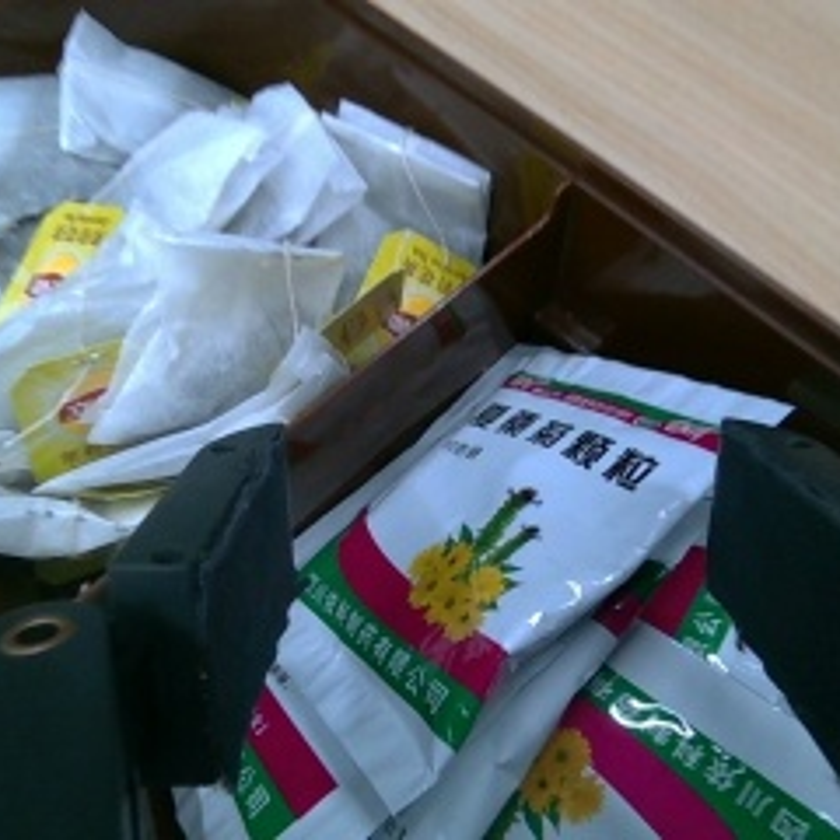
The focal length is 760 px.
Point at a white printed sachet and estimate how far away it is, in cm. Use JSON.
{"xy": [523, 516], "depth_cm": 12.4}
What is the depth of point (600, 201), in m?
0.137
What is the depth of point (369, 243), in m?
0.160
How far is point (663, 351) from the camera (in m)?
0.151
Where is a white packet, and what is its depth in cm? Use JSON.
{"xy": [124, 89], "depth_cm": 17.7}
